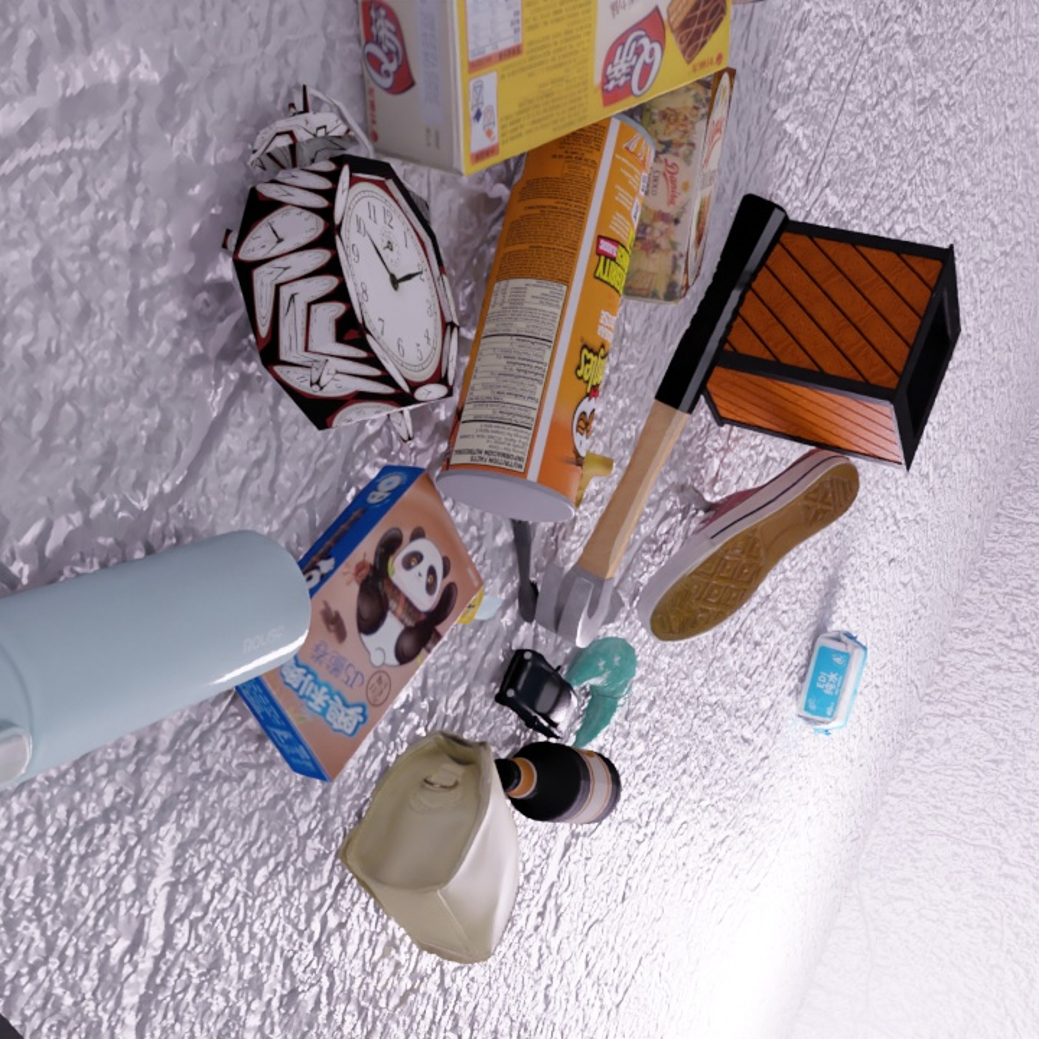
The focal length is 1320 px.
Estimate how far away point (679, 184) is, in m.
0.837
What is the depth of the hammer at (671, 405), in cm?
91.0
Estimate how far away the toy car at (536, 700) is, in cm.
95.8
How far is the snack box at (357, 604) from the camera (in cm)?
69.2
